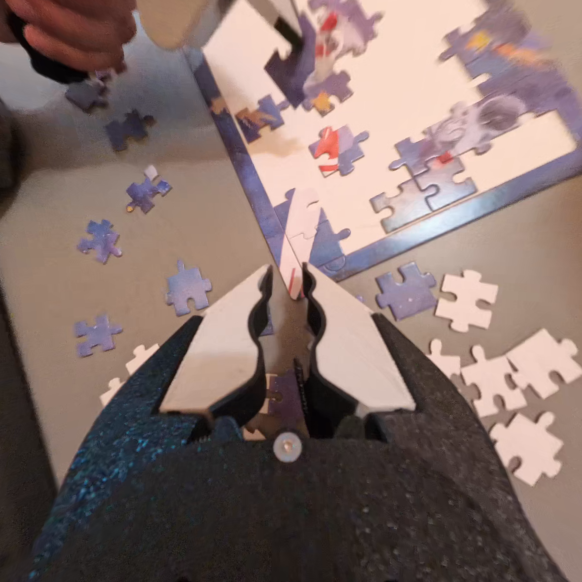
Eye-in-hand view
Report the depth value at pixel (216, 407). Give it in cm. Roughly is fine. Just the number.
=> 6
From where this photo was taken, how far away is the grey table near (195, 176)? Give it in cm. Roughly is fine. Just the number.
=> 19
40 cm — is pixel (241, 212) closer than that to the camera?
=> Yep
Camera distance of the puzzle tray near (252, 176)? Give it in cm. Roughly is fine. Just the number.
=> 18
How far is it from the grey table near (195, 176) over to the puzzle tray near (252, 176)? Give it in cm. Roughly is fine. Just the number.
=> 5
